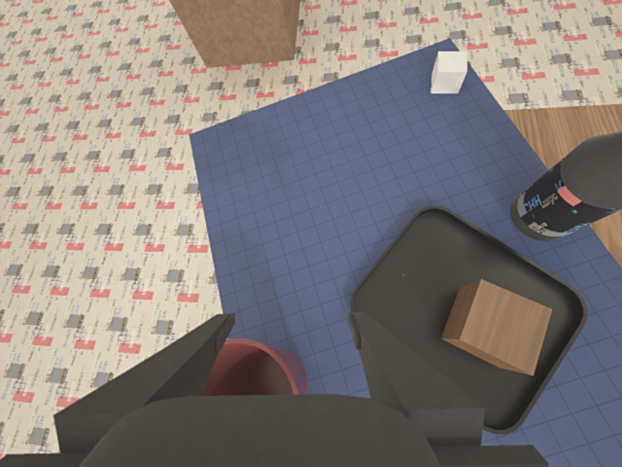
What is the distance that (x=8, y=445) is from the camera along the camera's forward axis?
1.141 metres

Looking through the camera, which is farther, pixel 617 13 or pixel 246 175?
pixel 617 13

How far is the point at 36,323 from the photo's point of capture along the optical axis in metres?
1.302

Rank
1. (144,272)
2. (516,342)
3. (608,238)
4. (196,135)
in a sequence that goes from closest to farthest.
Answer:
(516,342) → (608,238) → (196,135) → (144,272)

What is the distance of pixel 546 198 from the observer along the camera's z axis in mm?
243

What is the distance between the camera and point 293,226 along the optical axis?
0.330 m

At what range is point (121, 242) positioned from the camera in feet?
4.519

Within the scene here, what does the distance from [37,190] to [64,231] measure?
362mm

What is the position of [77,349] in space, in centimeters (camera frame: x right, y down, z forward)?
(-101.4, 50.4, 123.1)

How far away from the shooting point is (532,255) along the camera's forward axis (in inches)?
11.10

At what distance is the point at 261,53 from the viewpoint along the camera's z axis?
1576mm

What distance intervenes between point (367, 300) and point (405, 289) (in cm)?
3.9

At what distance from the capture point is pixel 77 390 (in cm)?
117.2

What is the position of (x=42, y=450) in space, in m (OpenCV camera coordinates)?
(-1.055, 0.853, 1.114)

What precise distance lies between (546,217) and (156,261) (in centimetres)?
141.6

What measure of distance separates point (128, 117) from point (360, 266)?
189.1cm

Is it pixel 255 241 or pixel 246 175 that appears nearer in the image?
pixel 255 241
